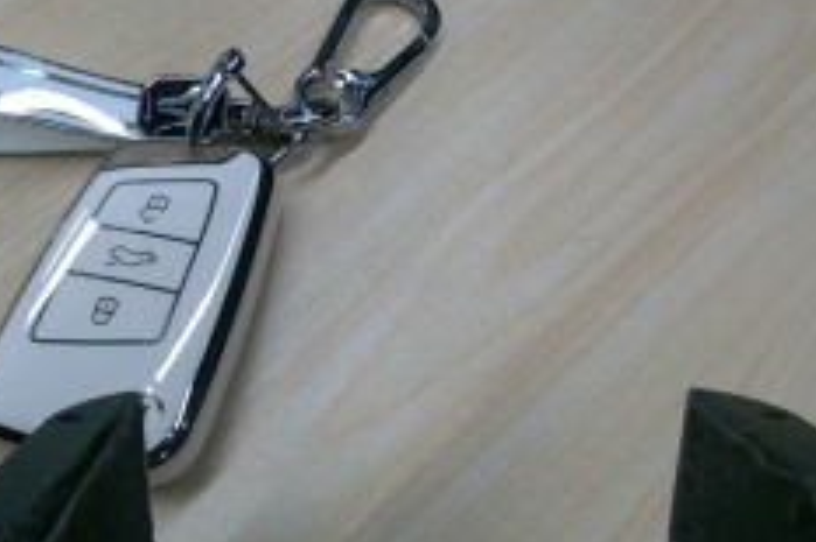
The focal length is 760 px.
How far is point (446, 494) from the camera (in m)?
0.133
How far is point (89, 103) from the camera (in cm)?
14.9
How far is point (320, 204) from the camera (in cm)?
15.3
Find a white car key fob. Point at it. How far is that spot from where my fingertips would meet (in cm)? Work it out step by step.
Where the fingertips would meet: at (418, 432), depth ≈ 11.4 cm
White car key fob: at (134, 302), depth ≈ 12.7 cm
Ahead = object depth − fingertip depth = 12.7 − 11.4 = 1.3 cm
Right of the fingertips ≈ -4.6 cm
Down from the fingertips ≈ -2.1 cm
Distance = √(ahead² + right² + down²) = √(1.3² + (-4.6)² + (-2.1)²) = 5.2 cm
